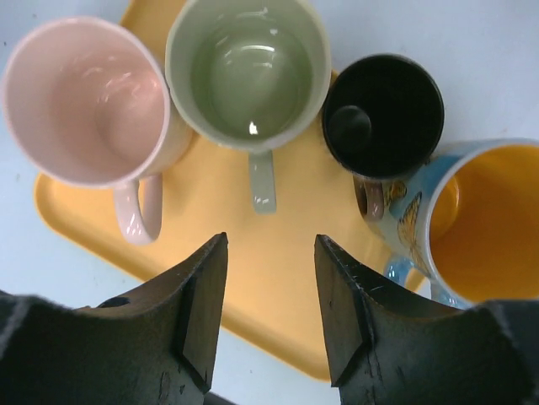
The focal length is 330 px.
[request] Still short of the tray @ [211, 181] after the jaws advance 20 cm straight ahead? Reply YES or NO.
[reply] NO.
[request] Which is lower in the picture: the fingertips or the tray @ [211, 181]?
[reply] In the picture, the fingertips appear lower than the tray @ [211, 181].
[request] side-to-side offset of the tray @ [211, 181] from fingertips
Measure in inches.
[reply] About 1.9 in left.
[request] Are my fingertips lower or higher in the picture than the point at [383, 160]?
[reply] In the picture, the fingertips appear lower than the point at [383, 160].
